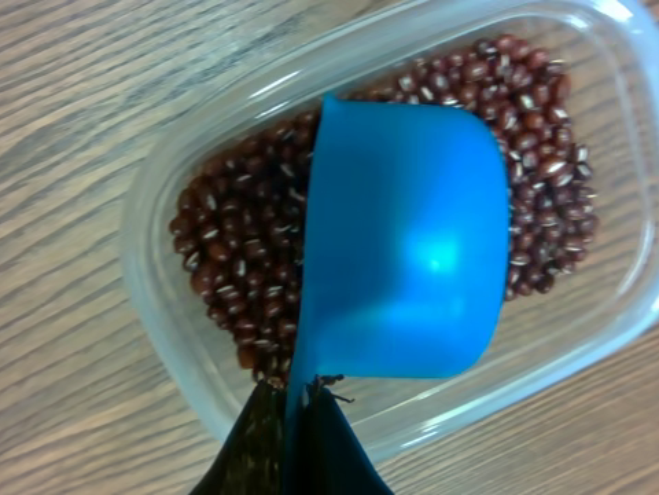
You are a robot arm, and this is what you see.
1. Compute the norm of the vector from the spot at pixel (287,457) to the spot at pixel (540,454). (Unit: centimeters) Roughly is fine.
23 cm
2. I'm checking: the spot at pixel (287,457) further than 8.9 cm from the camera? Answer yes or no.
No
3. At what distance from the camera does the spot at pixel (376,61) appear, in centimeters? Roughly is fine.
18 cm
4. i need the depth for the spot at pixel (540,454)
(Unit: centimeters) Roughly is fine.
24 cm
